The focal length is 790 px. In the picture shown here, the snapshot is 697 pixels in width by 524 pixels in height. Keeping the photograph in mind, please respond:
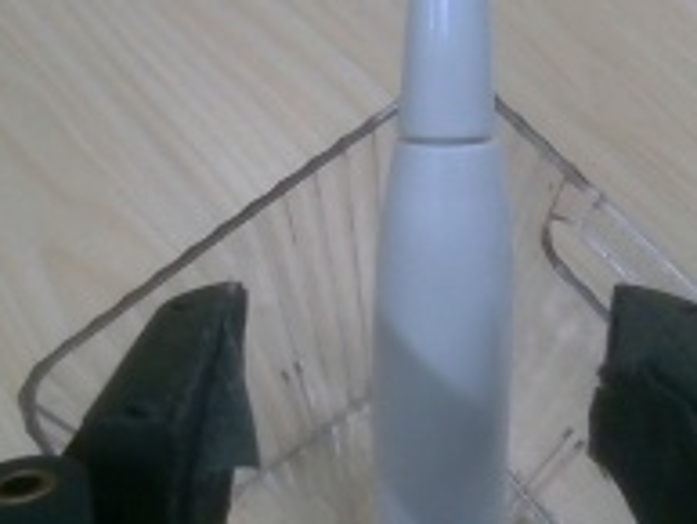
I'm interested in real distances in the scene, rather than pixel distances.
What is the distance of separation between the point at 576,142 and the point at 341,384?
12.4cm

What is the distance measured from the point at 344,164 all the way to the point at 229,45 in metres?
0.175

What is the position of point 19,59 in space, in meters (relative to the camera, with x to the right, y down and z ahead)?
(-0.121, -0.075, 0.293)

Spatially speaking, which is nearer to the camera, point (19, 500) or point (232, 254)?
point (19, 500)

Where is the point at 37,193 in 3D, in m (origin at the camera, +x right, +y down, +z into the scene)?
(-0.104, -0.023, 0.264)

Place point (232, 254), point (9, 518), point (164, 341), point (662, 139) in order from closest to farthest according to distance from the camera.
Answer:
point (9, 518)
point (164, 341)
point (232, 254)
point (662, 139)

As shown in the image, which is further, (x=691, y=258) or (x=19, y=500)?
(x=691, y=258)

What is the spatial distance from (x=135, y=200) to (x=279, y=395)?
0.108m

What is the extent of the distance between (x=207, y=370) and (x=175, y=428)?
1.2 centimetres

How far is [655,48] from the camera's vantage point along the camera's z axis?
0.285 m

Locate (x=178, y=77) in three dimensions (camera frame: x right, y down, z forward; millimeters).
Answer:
(-61, -66, 286)

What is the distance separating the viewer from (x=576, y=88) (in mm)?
278

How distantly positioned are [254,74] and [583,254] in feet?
0.599

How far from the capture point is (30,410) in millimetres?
103

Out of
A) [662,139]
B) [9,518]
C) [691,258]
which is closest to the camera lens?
[9,518]

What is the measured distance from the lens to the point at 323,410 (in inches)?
8.27

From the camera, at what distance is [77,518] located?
0.207ft

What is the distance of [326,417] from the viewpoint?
0.214 m

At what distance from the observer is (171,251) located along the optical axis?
0.829 feet

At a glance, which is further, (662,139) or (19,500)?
(662,139)

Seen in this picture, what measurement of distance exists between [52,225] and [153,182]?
1.40 inches

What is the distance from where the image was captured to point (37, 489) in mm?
67

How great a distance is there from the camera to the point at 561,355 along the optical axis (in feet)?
0.509
